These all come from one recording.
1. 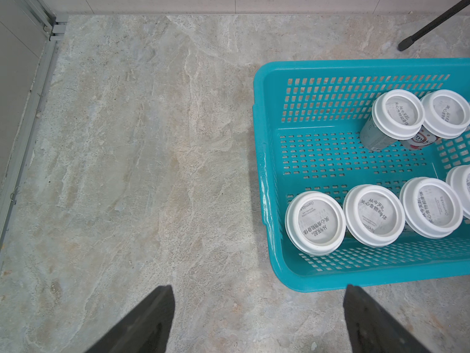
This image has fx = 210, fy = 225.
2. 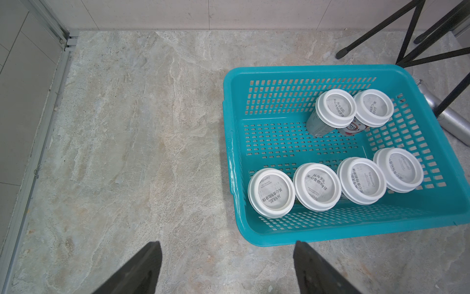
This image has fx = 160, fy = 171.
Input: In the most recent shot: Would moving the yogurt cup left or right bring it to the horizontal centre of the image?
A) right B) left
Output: B)
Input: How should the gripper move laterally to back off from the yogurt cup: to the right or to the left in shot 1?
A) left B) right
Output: A)
